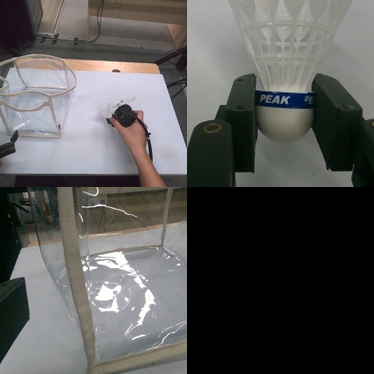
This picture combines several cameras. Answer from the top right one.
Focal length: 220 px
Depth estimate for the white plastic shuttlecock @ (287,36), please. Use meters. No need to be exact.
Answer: 0.09 meters.
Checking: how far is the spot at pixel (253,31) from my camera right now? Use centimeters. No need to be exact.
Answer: Depth: 9 centimeters.
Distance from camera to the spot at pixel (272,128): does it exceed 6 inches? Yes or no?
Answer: no
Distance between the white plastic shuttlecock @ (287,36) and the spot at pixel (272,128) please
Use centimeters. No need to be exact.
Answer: Around 4 centimeters, point to point.
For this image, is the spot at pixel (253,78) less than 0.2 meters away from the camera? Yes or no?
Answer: yes
